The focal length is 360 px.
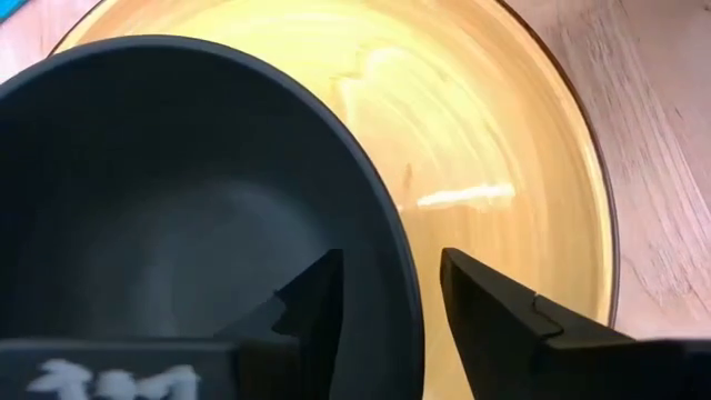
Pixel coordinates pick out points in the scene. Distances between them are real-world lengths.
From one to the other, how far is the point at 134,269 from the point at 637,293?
0.201 m

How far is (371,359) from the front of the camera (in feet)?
0.361

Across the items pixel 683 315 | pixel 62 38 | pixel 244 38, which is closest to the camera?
pixel 683 315

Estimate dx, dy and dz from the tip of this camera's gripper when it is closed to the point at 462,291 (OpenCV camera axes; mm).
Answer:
(15, 4, -22)

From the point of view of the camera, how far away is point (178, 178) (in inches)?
5.51

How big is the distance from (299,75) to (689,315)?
0.192m

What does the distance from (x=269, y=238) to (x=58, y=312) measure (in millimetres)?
79

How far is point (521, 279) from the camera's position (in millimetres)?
140

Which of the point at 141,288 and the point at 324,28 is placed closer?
the point at 141,288

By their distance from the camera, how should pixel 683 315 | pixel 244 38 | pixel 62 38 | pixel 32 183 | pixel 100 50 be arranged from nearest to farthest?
pixel 100 50, pixel 32 183, pixel 683 315, pixel 244 38, pixel 62 38

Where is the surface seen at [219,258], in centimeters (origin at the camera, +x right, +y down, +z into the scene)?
(-5.4, 2.3, 14.2)

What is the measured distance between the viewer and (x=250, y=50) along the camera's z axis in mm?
176

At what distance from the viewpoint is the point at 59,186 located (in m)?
0.126

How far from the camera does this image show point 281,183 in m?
0.135

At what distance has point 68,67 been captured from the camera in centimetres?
10.2

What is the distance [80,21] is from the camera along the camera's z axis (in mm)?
196

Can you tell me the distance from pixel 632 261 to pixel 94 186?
21.2 cm

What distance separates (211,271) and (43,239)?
0.192ft

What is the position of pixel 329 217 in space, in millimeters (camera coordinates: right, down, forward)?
(-10, 6, 127)

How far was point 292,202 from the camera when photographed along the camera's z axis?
5.37 inches

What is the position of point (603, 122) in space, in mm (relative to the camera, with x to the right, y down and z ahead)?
(104, -33, 152)

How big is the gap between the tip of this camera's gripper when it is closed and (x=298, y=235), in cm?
4.3

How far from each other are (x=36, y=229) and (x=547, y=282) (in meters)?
0.187

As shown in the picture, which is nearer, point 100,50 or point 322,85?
point 100,50

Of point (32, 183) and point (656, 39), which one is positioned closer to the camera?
point (32, 183)

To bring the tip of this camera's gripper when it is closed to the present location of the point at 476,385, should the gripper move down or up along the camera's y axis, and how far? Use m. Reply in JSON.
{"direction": "down", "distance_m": 0.023}

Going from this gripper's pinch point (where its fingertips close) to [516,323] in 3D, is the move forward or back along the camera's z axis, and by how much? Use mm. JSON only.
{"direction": "back", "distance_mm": 45}
